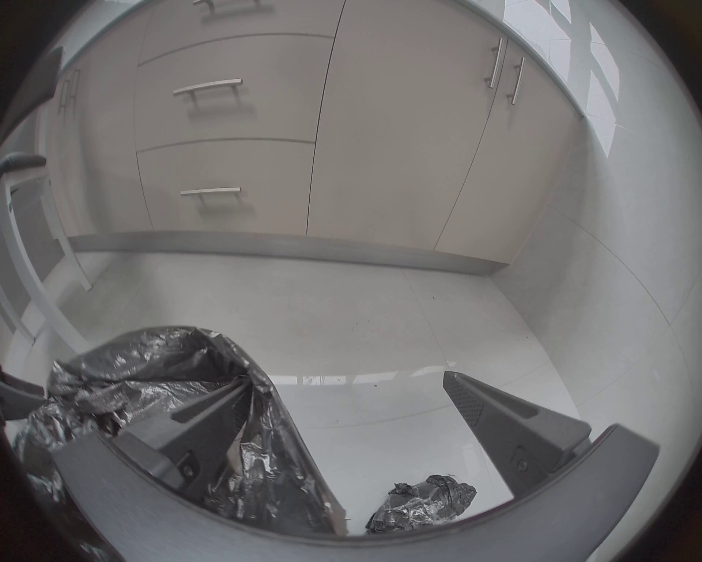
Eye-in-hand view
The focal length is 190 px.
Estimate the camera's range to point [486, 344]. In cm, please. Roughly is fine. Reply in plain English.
The distance from the camera to point [486, 344] is 45 centimeters.
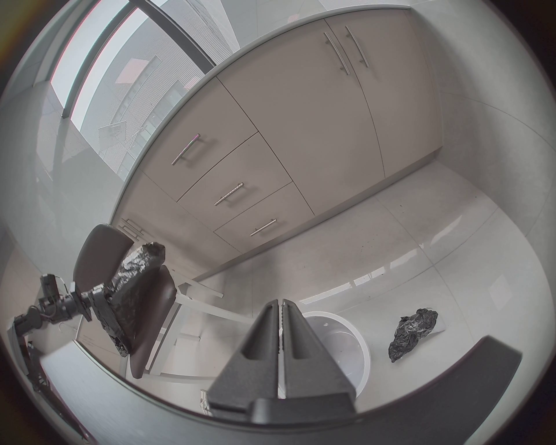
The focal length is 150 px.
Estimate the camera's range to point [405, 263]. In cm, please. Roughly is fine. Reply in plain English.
The distance from the camera to point [405, 263] is 44 centimeters.
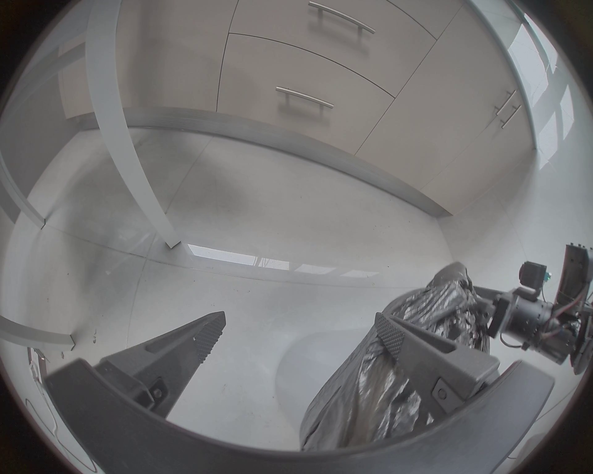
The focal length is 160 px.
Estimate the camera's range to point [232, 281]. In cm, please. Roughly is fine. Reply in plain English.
The distance from the camera to point [232, 281] is 29 centimeters.
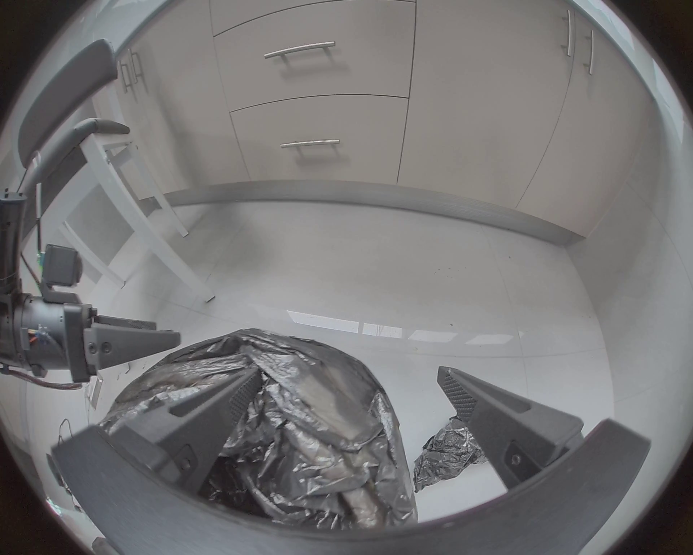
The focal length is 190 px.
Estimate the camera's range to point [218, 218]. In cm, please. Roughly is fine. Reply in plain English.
The distance from the camera to point [218, 218] is 60 centimeters.
